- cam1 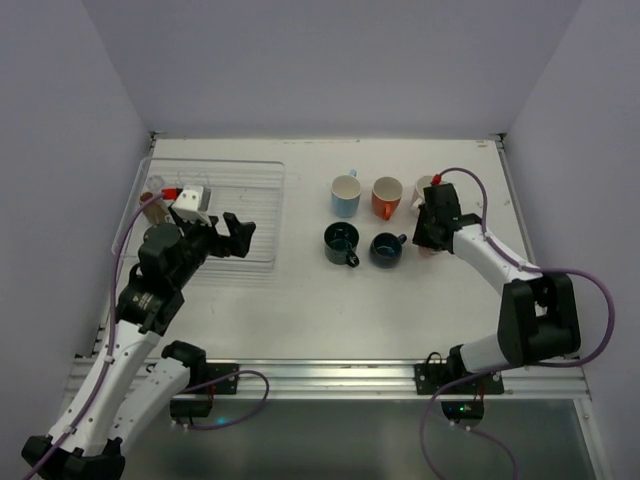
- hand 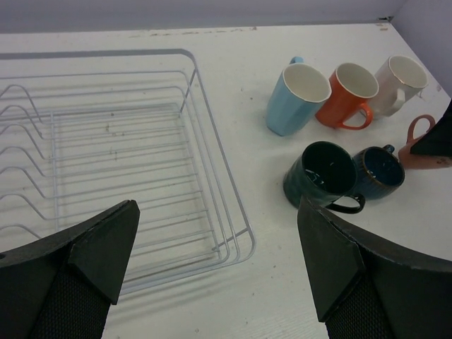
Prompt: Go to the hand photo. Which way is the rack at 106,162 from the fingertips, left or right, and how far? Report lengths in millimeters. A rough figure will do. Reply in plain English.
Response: Roughly 177 millimetres to the left for the rack at 106,162.

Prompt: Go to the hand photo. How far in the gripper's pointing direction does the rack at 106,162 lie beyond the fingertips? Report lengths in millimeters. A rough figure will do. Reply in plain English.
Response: Approximately 206 millimetres.

